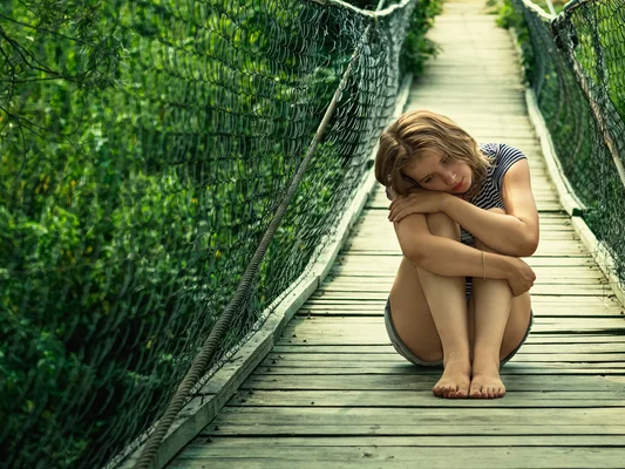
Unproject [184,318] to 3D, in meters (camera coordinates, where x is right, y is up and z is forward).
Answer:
(-0.62, -0.41, 5.11)

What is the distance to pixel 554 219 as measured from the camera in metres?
4.91

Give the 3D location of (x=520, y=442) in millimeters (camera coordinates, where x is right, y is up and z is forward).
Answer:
(401, -402, 2033)

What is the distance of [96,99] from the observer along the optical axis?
2.19 meters

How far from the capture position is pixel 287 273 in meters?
3.55

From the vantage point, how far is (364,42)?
15.2 feet

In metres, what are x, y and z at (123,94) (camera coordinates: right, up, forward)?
(-0.39, 0.29, 2.19)

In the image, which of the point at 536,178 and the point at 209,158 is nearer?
the point at 209,158

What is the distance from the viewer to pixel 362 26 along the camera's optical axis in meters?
4.87

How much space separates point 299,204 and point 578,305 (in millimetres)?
1086

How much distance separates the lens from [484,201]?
2521mm

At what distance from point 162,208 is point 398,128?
57 cm

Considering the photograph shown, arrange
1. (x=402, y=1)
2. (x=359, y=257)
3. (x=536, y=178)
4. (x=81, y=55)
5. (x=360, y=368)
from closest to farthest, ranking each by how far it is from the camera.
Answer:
(x=81, y=55) < (x=360, y=368) < (x=359, y=257) < (x=536, y=178) < (x=402, y=1)

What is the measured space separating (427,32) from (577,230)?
6216 millimetres

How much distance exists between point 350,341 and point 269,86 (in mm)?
810

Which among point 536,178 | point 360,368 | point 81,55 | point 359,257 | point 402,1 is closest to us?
point 81,55

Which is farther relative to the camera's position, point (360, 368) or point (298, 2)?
point (298, 2)

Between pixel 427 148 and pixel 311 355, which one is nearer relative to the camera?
pixel 427 148

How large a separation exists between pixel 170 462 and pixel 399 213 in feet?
2.59

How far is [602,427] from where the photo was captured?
6.96 ft

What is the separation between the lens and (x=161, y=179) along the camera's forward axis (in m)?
2.46

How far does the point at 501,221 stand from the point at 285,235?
1.62 meters

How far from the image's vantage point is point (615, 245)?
3628 millimetres
